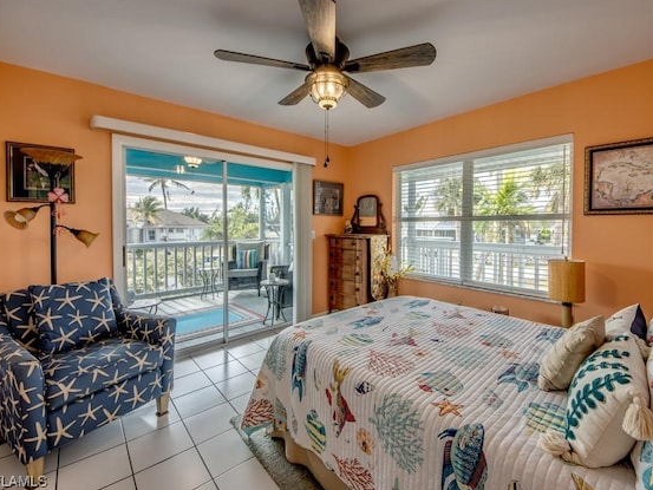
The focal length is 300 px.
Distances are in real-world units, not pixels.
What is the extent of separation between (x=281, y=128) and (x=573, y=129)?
299cm

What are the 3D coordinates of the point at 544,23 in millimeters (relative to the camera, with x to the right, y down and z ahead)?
(1333, -1350, 1741)

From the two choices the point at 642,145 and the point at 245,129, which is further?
the point at 245,129

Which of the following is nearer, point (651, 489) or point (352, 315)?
point (651, 489)

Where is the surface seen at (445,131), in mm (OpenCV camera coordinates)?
(1369, -1290, 3332)

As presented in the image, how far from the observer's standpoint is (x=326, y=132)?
3.92 m

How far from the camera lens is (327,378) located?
58.4 inches

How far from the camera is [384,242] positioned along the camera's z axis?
3890mm

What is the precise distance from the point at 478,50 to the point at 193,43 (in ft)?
6.43

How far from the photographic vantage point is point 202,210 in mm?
3713

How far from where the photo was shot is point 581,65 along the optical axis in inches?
85.6

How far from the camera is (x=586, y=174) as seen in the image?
2.36 metres

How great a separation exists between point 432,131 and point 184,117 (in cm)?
271

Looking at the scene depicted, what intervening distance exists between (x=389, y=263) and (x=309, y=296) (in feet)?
3.73

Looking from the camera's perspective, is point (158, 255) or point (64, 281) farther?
point (158, 255)

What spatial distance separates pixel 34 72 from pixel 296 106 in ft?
6.73

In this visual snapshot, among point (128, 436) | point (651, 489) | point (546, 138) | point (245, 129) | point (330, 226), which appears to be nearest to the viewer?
point (651, 489)

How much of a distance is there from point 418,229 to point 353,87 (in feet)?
7.13

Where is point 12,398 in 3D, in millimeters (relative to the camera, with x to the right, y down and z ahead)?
(-1616, 794, 1658)

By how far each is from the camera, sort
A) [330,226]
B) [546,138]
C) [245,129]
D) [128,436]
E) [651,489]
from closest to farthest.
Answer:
[651,489] → [128,436] → [546,138] → [245,129] → [330,226]

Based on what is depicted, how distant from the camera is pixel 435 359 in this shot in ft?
4.97

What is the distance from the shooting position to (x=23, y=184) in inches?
95.1

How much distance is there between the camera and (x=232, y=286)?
4004 millimetres
